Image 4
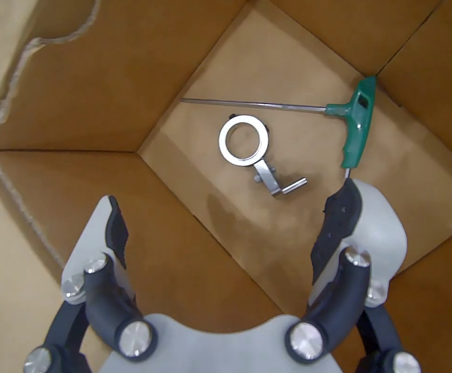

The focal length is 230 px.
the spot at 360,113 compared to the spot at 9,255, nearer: spot at 9,255
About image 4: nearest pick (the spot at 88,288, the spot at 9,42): spot at 88,288
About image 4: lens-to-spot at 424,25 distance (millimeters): 103
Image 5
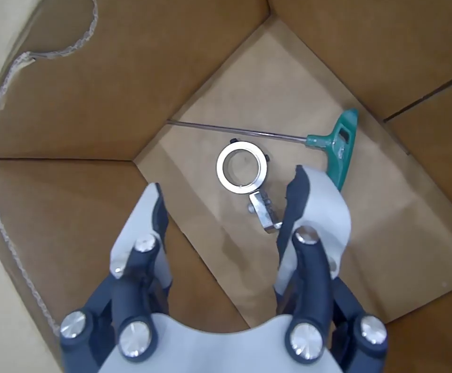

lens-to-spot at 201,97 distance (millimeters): 232
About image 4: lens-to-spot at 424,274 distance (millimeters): 173
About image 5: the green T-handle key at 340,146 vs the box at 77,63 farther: green T-handle key
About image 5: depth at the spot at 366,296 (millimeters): 196
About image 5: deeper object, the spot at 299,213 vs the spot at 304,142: spot at 304,142
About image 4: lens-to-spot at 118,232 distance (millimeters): 103
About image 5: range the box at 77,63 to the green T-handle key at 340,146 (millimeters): 199
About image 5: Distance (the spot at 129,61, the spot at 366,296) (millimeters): 279
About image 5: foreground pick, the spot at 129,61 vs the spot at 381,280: spot at 129,61
